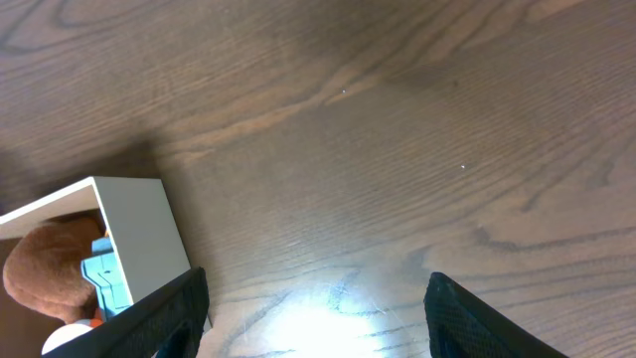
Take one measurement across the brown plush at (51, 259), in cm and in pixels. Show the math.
Actual size ≈ 9.0 cm
Opposite edges: (48, 314), (53, 224)
Size in pixels = √((53 − 48)² + (314 − 224)²) = 90 px
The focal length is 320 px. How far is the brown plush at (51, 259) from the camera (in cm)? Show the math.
Distance from the camera = focal length × actual size ÷ size in pixels = 320 × 9.0 ÷ 90 = 32.0 cm
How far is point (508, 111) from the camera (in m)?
0.329
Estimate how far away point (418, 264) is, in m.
0.336
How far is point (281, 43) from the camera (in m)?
0.370
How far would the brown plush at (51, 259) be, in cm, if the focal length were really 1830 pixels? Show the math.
Distance from the camera = focal length × actual size ÷ size in pixels = 1830 × 9.0 ÷ 90 = 183.0 cm
